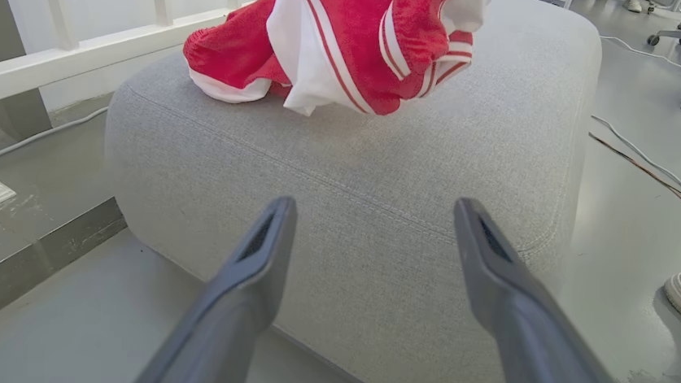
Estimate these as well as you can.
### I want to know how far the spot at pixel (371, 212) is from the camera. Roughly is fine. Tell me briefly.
Maybe 35cm.

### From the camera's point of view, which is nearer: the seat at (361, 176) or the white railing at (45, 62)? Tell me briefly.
The seat, I think.

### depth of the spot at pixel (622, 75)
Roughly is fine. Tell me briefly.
I'd estimate 179cm.

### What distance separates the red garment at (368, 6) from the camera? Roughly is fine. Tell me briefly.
Depth: 28cm.

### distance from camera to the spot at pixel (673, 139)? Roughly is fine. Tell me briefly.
130cm from the camera.

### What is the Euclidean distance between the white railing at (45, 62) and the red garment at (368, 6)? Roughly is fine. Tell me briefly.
Looks like 60cm.

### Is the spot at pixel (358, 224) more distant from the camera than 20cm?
yes

